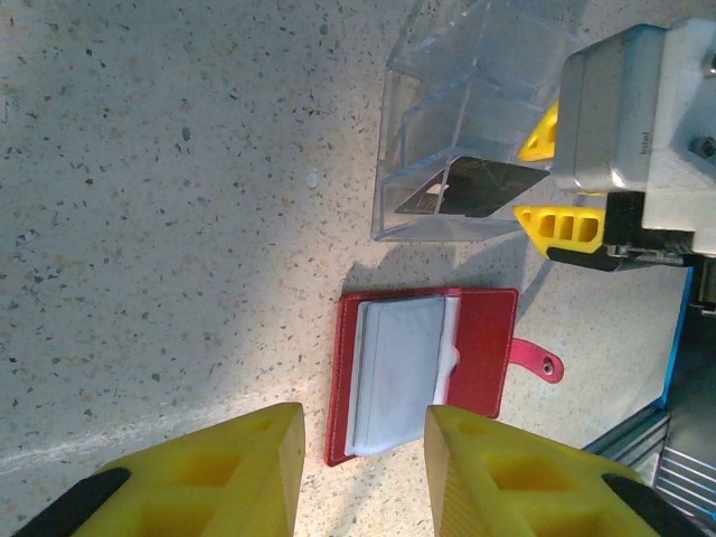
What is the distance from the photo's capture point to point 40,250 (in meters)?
0.156

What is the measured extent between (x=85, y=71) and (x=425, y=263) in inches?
7.96

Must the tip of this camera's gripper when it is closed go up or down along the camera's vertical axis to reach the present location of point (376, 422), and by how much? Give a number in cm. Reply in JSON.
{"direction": "down", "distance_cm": 5.9}

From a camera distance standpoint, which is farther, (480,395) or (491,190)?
(480,395)

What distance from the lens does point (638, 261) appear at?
0.171 metres

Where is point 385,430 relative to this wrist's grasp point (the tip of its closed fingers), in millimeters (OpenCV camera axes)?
(16, 65, 174)

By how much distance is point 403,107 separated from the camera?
246mm

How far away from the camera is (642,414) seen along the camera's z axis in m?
0.640

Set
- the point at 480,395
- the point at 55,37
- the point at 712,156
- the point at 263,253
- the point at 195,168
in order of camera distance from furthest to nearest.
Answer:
the point at 480,395 > the point at 263,253 > the point at 195,168 > the point at 55,37 > the point at 712,156

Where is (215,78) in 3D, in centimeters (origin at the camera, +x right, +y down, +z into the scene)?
(-6.0, -7.9, 18.2)

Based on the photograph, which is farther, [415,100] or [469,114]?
[469,114]

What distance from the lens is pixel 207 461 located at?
72 mm

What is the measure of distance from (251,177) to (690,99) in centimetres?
16.1

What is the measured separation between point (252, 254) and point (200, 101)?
2.76 inches

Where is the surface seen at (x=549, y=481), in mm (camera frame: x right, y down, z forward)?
(29, 33, 66)

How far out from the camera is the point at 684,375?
69.3 cm

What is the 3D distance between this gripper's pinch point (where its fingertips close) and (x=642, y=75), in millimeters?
109

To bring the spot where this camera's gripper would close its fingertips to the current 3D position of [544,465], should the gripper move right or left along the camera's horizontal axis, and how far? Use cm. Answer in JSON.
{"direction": "right", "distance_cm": 2.8}

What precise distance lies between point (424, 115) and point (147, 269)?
0.567ft

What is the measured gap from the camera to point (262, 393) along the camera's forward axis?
0.736ft

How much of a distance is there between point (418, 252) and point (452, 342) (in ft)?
0.239

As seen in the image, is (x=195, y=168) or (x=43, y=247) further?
(x=195, y=168)

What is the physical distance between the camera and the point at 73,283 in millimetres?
164

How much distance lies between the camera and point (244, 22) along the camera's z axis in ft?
0.606

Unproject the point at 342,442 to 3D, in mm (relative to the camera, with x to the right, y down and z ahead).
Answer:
(-9, 102, 255)

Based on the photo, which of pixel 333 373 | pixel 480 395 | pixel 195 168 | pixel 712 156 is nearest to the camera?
pixel 712 156

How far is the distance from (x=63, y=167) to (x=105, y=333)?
0.066 metres
